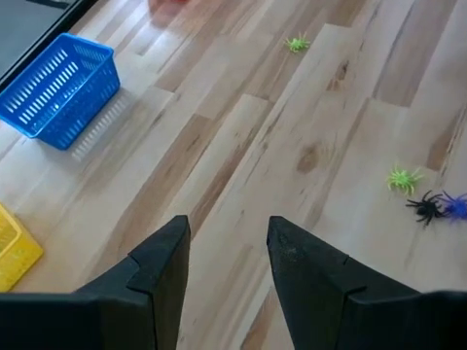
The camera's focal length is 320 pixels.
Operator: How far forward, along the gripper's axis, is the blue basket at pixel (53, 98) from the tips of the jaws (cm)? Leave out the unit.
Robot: 38.1
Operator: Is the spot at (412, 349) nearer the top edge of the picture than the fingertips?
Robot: no
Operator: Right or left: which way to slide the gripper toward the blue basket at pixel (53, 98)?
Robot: left
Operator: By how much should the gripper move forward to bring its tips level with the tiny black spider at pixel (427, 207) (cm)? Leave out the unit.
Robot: 15.8
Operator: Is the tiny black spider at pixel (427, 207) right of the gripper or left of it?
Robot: right
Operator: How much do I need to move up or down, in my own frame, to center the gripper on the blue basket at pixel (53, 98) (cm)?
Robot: up 0.6
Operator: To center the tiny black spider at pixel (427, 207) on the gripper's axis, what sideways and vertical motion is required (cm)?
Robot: right 19.0 and down 6.5
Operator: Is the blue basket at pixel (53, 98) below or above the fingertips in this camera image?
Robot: above
